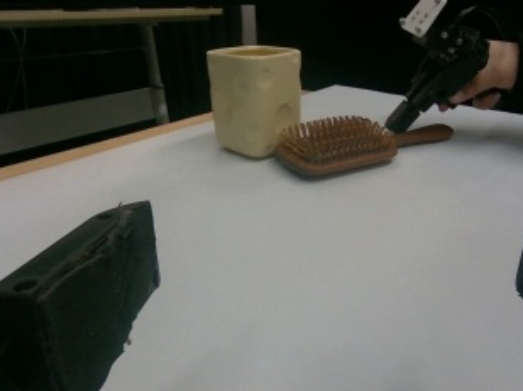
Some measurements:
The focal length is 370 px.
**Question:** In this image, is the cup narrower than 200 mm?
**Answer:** yes

